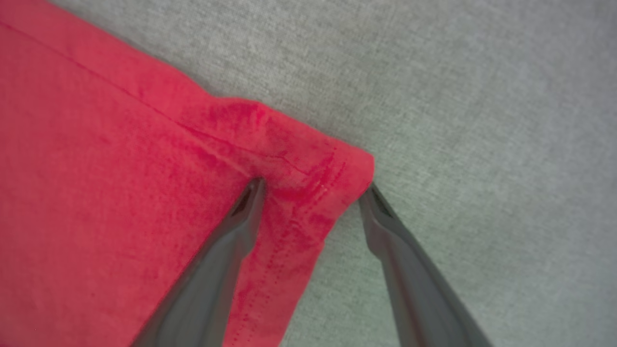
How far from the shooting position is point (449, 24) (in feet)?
0.273

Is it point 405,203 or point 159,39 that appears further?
point 405,203

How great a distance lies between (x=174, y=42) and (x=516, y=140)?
137 mm

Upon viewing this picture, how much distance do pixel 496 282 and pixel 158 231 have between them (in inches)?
6.42

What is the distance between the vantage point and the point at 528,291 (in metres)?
0.123

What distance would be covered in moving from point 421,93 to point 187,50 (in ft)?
0.274

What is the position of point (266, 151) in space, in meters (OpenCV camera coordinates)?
(-0.015, -0.007, 0.087)

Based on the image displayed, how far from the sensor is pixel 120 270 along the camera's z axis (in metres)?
0.094

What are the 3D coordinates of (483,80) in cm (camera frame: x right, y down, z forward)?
(6.9, -3.5, 8.9)

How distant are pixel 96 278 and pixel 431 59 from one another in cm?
15.9

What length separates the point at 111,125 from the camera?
8.0cm

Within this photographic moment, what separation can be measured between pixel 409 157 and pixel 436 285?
0.049m

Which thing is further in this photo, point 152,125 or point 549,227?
point 549,227

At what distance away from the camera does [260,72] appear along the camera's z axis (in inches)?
3.16

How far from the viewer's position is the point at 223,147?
0.085 meters

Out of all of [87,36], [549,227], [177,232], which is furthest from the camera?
[549,227]

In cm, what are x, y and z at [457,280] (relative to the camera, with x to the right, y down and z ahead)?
(7.5, 5.5, 11.4)

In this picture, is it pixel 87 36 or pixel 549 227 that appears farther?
pixel 549 227

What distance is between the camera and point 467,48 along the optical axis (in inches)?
3.38

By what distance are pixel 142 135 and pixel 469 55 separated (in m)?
0.123

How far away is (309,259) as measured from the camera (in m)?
0.099

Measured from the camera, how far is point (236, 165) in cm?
8.8

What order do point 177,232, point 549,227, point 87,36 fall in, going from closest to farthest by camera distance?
point 87,36, point 177,232, point 549,227
